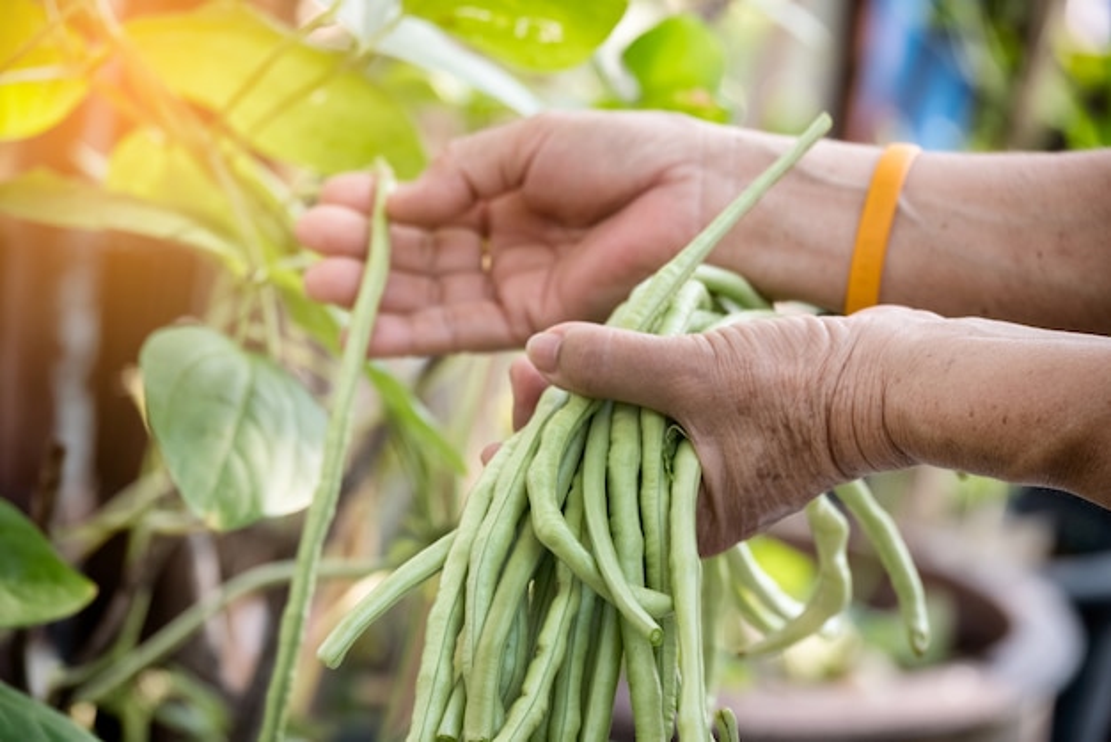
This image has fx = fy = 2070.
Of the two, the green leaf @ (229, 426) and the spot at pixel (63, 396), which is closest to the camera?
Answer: the green leaf @ (229, 426)
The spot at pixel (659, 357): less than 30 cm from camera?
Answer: no
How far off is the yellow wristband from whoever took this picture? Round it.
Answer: around 78 cm
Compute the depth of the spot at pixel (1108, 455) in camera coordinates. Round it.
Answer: around 59 cm
